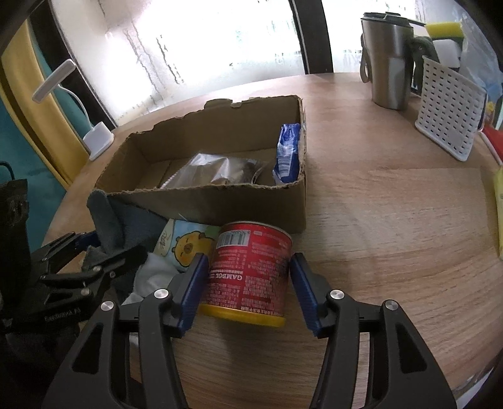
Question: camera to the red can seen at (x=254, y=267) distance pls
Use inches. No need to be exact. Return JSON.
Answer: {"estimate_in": 4}

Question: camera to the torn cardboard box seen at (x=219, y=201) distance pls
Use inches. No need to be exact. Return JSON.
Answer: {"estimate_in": 5}

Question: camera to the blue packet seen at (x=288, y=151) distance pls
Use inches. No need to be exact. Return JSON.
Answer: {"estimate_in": 5}

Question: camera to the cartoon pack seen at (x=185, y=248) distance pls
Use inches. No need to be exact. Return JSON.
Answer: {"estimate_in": 6}

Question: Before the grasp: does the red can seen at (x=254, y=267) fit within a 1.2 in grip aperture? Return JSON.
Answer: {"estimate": false}

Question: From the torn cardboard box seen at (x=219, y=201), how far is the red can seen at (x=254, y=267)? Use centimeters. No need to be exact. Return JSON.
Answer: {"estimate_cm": 5}

